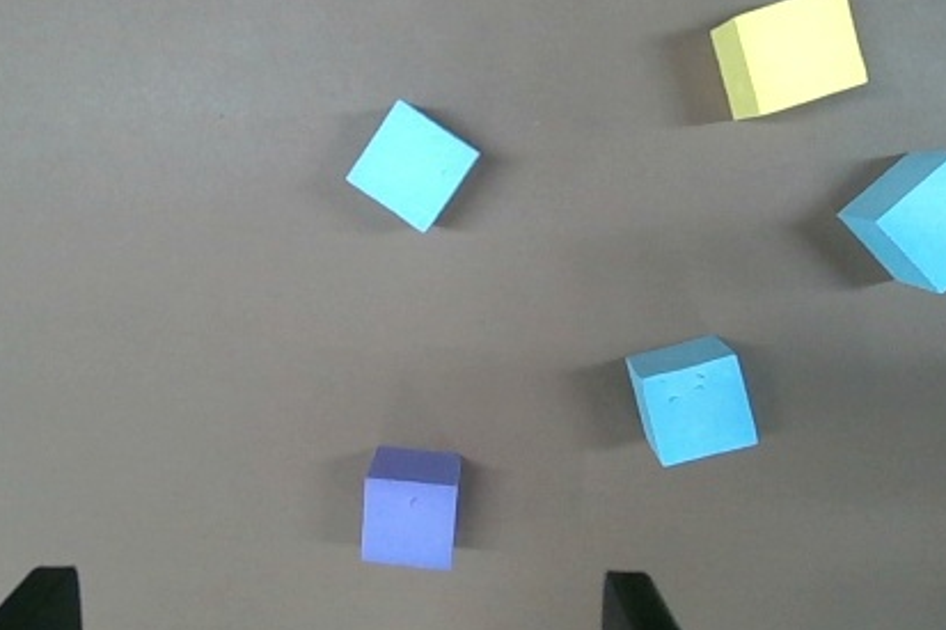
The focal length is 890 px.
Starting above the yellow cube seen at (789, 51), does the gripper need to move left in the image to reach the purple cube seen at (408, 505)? yes
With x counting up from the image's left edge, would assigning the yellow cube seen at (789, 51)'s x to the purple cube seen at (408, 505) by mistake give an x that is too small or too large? too large
